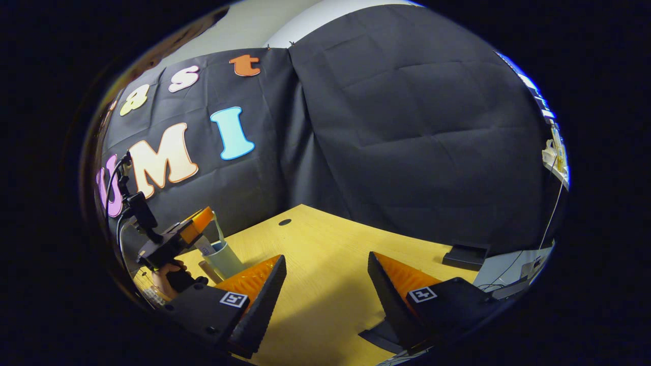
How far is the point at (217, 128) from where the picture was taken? 61 cm
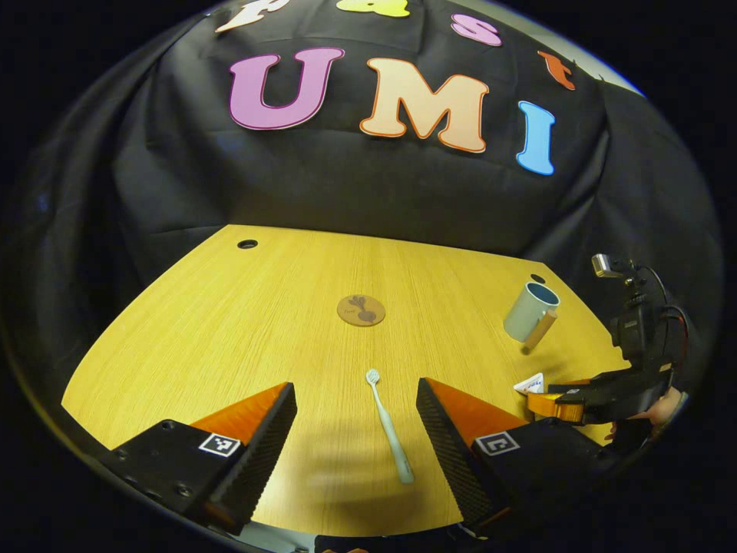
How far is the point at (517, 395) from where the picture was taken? 27 cm
